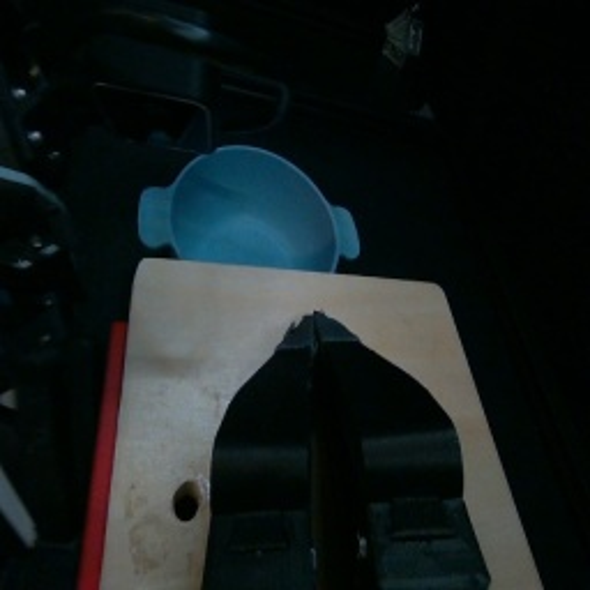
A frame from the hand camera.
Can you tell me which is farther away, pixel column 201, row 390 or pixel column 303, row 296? pixel column 303, row 296
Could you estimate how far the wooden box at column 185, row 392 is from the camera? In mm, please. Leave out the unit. 149
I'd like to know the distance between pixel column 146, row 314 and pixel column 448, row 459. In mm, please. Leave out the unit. 133
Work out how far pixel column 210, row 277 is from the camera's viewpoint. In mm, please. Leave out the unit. 180
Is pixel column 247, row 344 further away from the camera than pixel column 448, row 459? yes
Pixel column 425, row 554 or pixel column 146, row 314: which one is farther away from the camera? pixel column 146, row 314
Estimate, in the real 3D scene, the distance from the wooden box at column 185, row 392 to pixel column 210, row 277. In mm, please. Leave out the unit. 49
